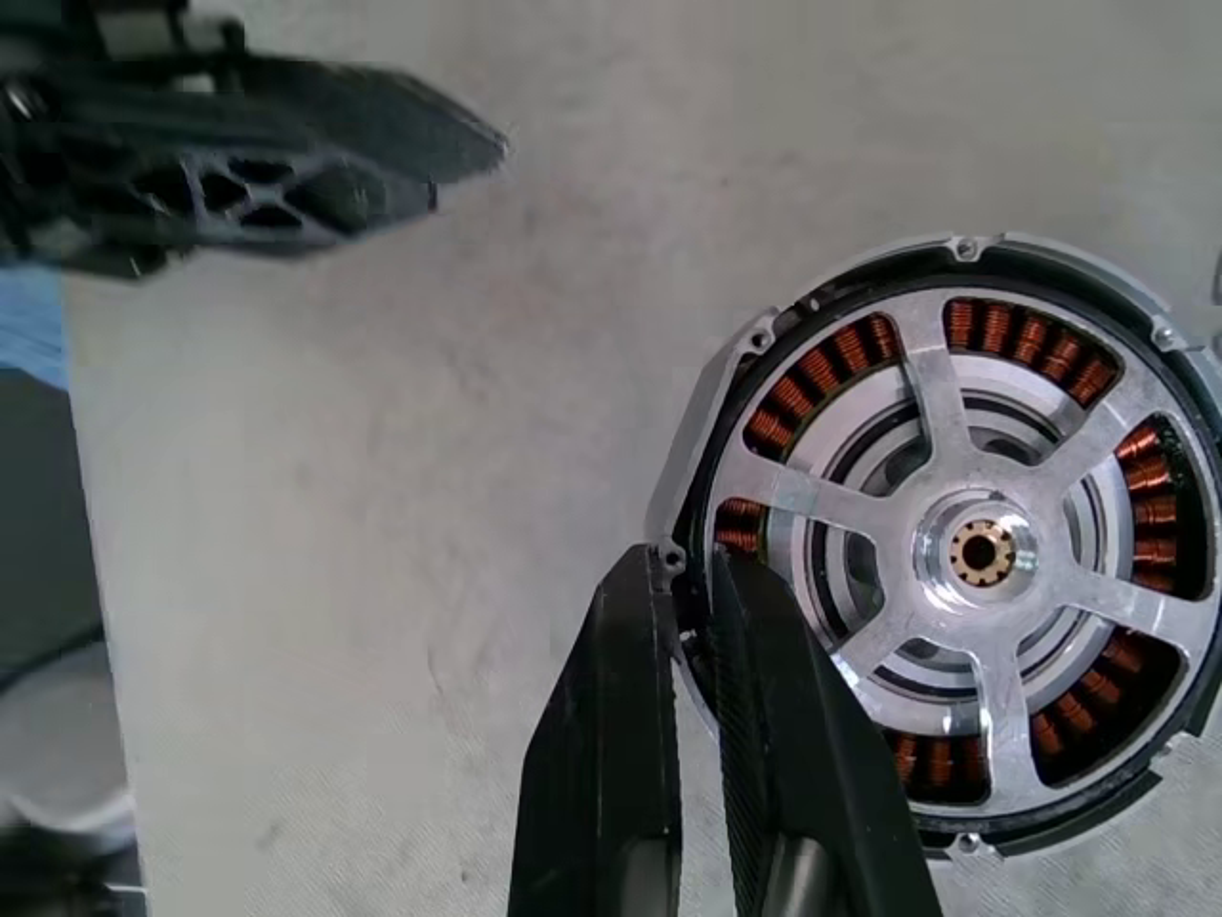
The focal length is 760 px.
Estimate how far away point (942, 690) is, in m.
0.098
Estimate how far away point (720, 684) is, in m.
0.085
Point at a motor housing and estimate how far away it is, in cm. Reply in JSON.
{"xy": [953, 556], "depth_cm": 9.5}
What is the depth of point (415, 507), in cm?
19.2
